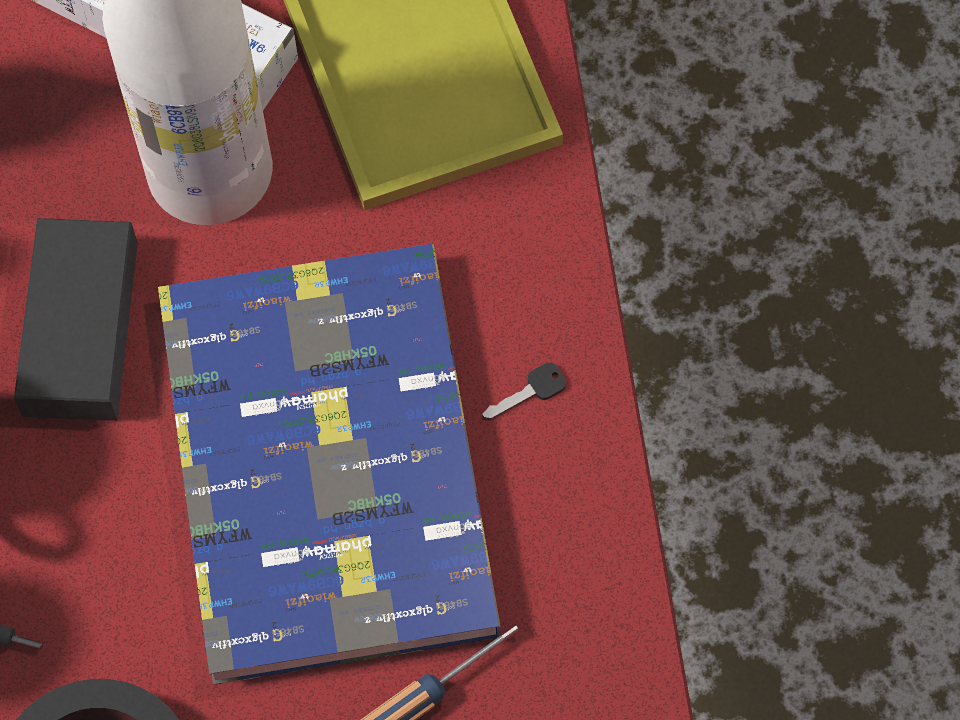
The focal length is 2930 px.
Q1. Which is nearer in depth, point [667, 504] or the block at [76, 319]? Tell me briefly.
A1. Looks like the block at [76, 319].

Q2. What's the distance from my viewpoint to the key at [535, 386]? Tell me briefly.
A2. Its depth is about 1.70 m.

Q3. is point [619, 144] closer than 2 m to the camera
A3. no

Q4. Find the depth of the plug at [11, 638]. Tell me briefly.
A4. The depth is 1.64 m.

